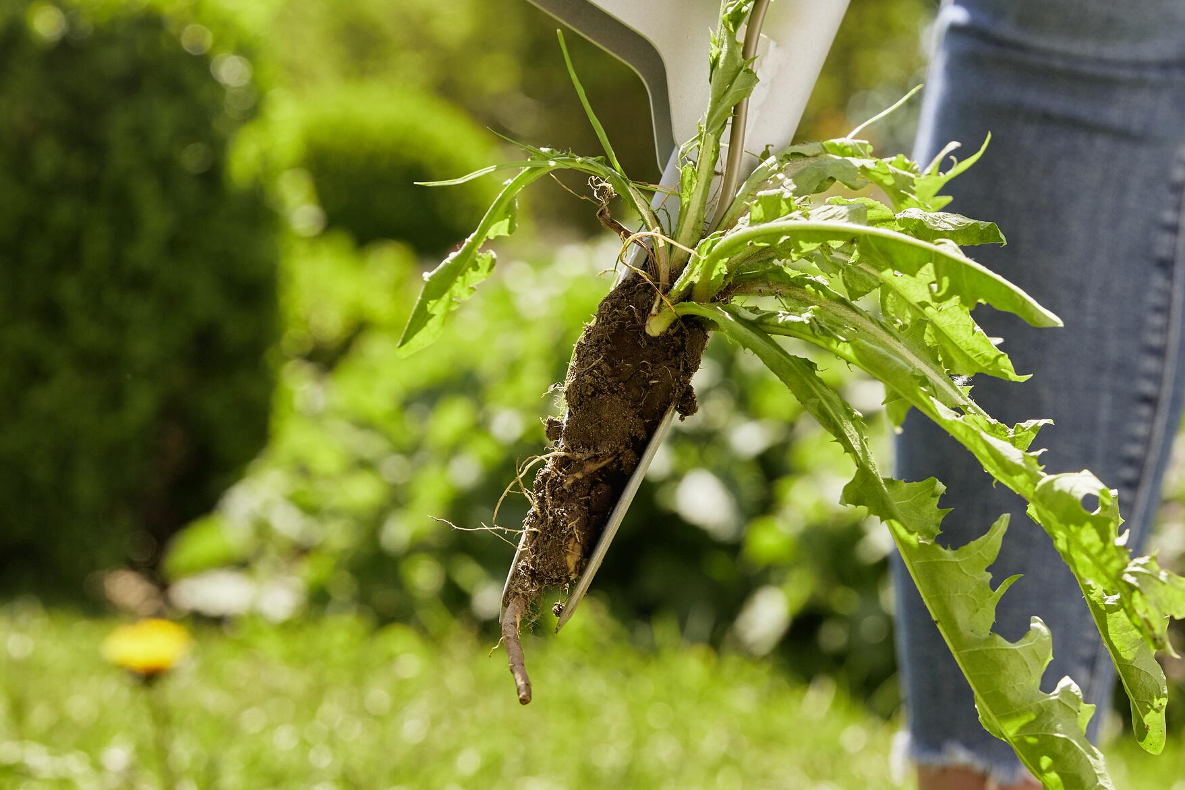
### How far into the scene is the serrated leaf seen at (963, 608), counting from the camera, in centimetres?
Close to 82.9cm.

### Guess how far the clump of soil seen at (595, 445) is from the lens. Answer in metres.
It's roughly 0.828m from the lens.

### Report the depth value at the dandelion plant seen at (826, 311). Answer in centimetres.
The camera is 83.3cm from the dandelion plant seen at (826, 311).

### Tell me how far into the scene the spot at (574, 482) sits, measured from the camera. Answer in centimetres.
Around 82.9cm.

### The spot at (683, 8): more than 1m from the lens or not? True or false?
False.

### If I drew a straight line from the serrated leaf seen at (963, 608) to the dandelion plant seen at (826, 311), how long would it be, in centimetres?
I get 10.3cm.

